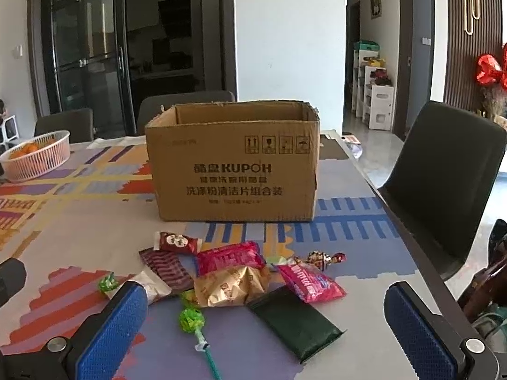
Which is physically smaller: the pink packet seen at x=311, y=283, or the open cardboard box seen at x=234, y=175?
pink packet
Horizontal direction for moving the pink packet seen at x=311, y=283 to the open cardboard box seen at x=234, y=175? (left/right)
left
Would carrying the green lollipop to the open cardboard box seen at x=234, y=175 move it farther from the camera or closer to the camera?
farther
Judging by the photo, is the pink packet seen at x=311, y=283 more to the left or more to the right than the green lollipop?
right
To get the open cardboard box seen at x=234, y=175 to the green lollipop, which way does it have to go in the frame: down or up?
down
Is the dark green packet seen at x=295, y=325 farther from the camera than the open cardboard box seen at x=234, y=175? Answer farther if so, closer if not.
closer
Quick one: in the image, is the green lollipop right of the dark green packet seen at x=295, y=325 or left of it?
left
